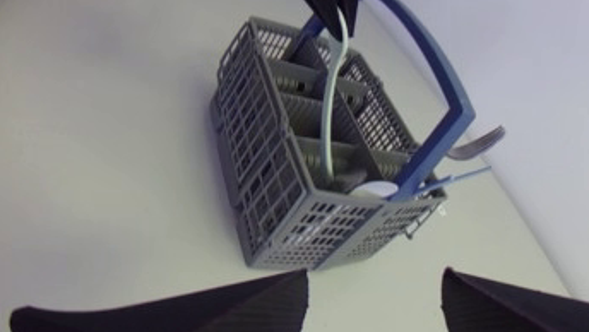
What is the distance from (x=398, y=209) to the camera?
0.968 feet

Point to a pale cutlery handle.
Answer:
[329, 105]

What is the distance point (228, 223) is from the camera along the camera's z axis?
13.73 inches

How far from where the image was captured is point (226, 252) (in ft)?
1.074

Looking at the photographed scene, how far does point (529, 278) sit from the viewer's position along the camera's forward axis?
0.531 m

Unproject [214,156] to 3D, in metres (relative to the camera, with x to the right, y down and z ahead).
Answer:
(-0.082, -0.010, 0.394)

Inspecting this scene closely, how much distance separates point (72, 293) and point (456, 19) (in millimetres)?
907

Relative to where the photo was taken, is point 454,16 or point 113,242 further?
point 454,16

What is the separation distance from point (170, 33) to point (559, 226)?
0.748 m

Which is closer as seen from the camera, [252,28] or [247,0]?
[252,28]

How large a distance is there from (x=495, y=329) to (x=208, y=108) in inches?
15.99

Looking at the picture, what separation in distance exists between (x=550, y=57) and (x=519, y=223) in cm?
34.5

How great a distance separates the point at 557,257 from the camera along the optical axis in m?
0.611

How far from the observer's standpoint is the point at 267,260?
0.316 m

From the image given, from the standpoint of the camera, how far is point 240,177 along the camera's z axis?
32.6cm

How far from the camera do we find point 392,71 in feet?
2.630

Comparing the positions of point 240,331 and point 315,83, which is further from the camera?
point 315,83

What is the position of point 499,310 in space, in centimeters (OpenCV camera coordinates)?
(4.1, 3.0, 6.8)
